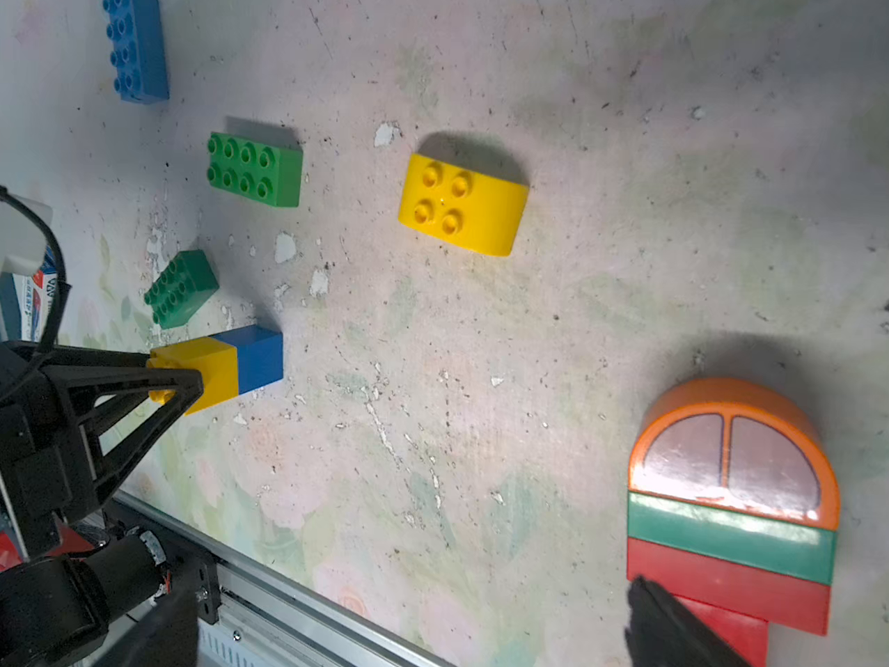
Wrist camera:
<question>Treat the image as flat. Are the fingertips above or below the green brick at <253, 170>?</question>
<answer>In the image, the fingertips are below the green brick at <253, 170>.</answer>
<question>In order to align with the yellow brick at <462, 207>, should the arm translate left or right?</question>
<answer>Easy: right.</answer>
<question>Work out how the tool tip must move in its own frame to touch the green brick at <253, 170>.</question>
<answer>About 9.3 cm to the left, 4.4 cm up and 23.5 cm forward.</answer>
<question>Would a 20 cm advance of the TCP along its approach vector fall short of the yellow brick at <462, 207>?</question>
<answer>no</answer>
